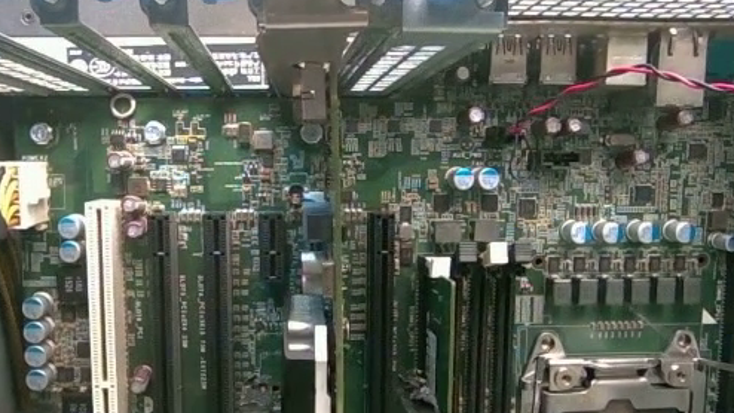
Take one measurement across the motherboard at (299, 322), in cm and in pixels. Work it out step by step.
True span ≈ 27.1 cm
Endpoints: (27, 340), (723, 296)
Apparent span = sqrt((723 - 27)^2 + (340 - 296)^2) = 697 px
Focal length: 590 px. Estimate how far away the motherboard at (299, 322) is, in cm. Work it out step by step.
Depth = focal length * true span / apparent span = 590 * 27.1 / 697 = 22.9 cm
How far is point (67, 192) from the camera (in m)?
0.218
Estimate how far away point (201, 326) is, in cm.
22.5
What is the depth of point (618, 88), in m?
0.200
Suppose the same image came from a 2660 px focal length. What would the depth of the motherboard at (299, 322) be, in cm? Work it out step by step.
Depth = focal length * true span / apparent span = 2660 * 27.1 / 697 = 103.4 cm
